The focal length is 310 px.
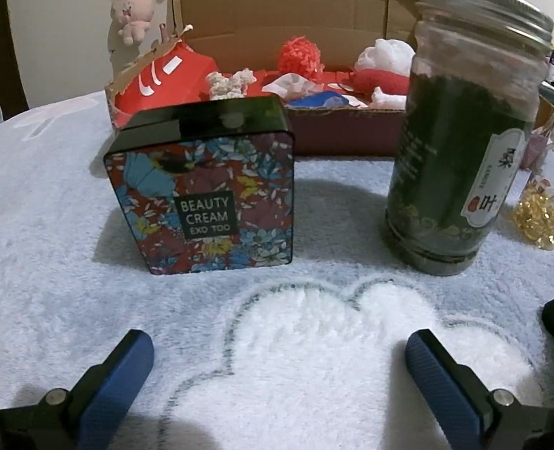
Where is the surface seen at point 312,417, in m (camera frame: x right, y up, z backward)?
(0.012, -0.064, -0.087)

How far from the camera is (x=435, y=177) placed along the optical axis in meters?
0.11

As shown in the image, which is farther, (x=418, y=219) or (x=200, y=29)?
(x=200, y=29)

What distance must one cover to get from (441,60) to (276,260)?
0.11 metres

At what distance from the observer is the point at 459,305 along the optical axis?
0.12 metres

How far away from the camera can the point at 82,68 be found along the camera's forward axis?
3.385ft

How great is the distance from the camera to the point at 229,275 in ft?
0.44

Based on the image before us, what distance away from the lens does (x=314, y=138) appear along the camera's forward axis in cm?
19.2

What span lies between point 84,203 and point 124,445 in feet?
0.50

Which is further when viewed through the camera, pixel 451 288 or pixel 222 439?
pixel 451 288

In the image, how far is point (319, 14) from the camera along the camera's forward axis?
0.34 meters

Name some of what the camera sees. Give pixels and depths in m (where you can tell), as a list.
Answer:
- capsule jar (552, 193)
- cardboard box (342, 132): 0.188 m
- floral tin (206, 197): 0.110 m
- red mesh puff (301, 55)
- white puff (386, 55): 0.296 m

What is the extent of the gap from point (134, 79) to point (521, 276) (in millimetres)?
288

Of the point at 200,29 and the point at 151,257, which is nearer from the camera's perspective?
the point at 151,257

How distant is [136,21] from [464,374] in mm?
1289

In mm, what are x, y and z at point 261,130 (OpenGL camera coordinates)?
(-5, 31, -98)

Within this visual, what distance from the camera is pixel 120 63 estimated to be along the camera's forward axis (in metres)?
1.06

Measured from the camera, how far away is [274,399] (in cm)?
9.2
